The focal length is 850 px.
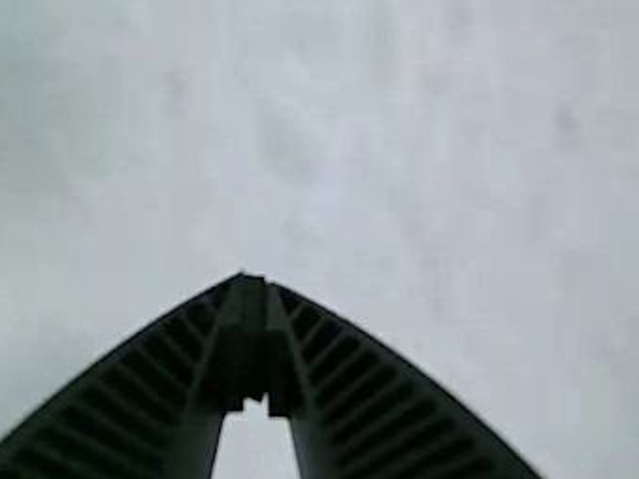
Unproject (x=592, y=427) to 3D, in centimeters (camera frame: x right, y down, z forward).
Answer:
(6.2, 4.2, 19.7)

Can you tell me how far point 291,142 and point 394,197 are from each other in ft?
0.083

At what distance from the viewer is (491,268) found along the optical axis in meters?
0.188

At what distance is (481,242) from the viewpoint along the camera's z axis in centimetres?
18.6

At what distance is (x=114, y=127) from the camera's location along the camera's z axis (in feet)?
0.586

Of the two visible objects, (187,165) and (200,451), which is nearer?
(200,451)

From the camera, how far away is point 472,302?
190mm

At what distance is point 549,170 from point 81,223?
0.101 metres

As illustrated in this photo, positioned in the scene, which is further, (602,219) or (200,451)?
(602,219)

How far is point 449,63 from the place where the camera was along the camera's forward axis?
0.177 meters

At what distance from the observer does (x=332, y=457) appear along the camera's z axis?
9.6 centimetres

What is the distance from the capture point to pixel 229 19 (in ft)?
0.569

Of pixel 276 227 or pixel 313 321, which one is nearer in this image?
pixel 313 321

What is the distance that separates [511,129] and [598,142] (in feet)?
0.061

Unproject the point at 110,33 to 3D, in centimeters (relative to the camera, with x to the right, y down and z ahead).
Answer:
(-4.3, -4.3, 17.4)

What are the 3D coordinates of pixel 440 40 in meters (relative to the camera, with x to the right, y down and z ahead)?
(0.025, -0.041, 0.176)

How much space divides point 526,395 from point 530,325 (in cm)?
1.6

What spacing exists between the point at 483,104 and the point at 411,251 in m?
0.035

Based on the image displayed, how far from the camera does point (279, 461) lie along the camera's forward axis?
0.198 m

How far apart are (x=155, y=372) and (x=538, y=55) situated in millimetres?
110

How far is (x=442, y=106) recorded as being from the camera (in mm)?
179
